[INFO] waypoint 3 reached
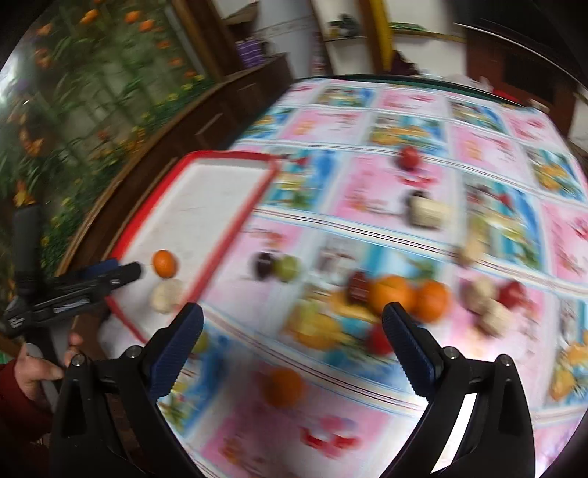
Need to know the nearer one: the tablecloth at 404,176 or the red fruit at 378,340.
The closer one is the red fruit.
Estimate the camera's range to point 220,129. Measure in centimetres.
117.6 centimetres, roughly.
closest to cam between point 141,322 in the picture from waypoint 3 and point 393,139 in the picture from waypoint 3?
Point 141,322 in the picture from waypoint 3.
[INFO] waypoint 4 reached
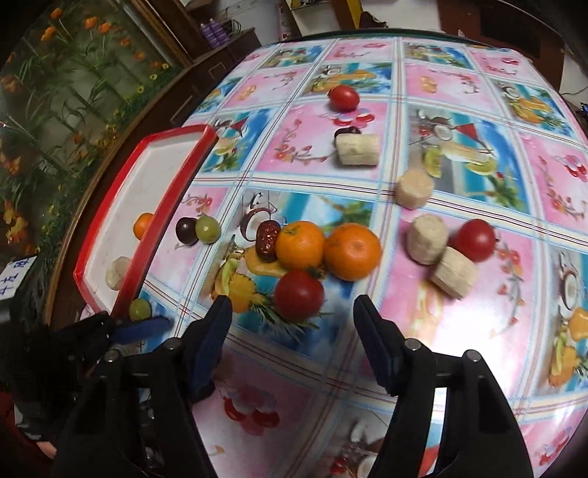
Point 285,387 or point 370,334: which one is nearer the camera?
The nearer one is point 370,334.
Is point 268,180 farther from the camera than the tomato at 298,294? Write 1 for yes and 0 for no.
1
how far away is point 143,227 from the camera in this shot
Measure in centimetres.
About 22.3 centimetres from the camera.
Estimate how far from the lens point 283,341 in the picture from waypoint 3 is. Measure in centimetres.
Point 283,341 in the picture from waypoint 3 sits about 19.0 centimetres away.
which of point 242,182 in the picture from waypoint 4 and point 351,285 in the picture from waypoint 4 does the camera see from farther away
That would be point 242,182 in the picture from waypoint 4.
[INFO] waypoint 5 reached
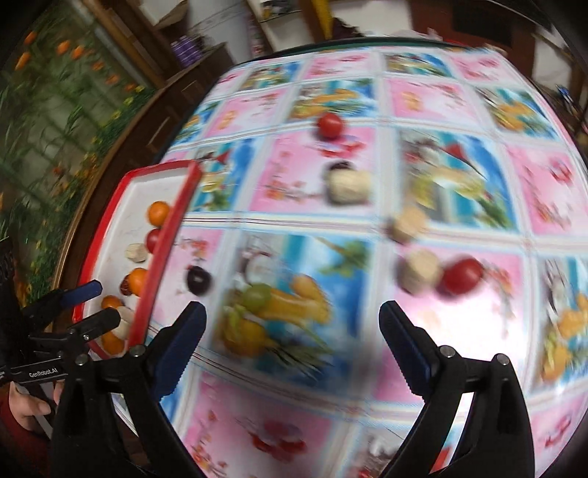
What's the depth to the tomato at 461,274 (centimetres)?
The depth is 12.2 centimetres.
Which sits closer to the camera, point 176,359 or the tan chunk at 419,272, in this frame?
That would be point 176,359.
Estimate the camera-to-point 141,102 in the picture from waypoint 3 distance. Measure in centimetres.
Close to 77.7 centimetres.
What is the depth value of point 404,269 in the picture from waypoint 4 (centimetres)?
It's roughly 13.9 centimetres from the lens.
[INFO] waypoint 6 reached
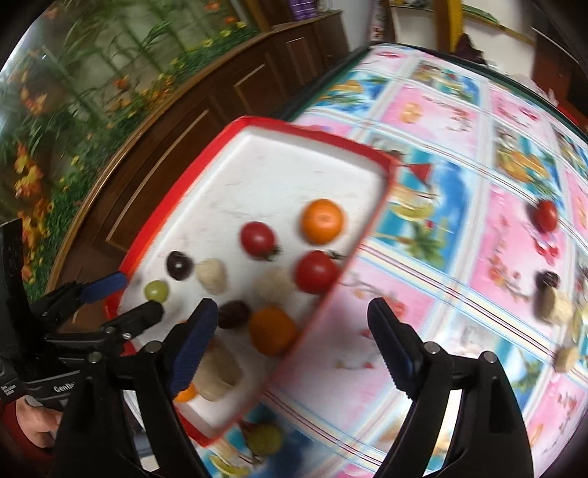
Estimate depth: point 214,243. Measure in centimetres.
Approximately 21.7 centimetres.
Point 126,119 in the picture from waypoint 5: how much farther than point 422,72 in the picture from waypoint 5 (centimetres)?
Just about 55.9 centimetres.
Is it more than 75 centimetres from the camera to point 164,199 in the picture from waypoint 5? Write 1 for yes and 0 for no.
0
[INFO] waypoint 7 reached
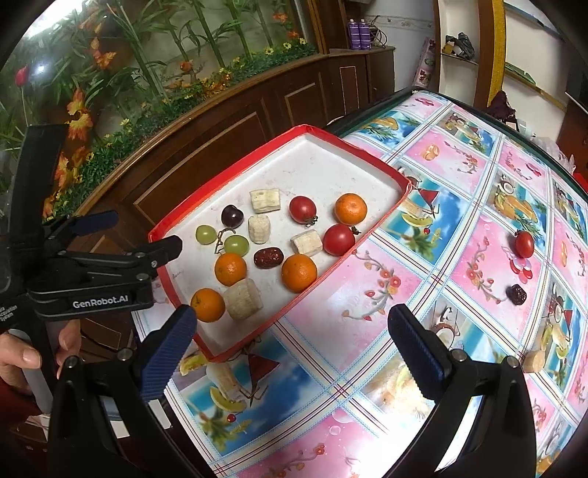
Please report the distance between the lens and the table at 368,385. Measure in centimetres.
Roughly 16.2 centimetres.
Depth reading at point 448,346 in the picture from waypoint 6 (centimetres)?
12.6 centimetres or so.
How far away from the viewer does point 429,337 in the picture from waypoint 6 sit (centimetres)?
13.4 centimetres, roughly.
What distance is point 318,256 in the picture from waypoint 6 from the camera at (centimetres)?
I'd estimate 15.8 centimetres.
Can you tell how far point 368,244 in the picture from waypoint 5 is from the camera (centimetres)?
I'd estimate 17.7 centimetres.
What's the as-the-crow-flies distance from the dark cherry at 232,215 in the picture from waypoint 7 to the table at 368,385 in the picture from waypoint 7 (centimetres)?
Roughly 23.3 centimetres.
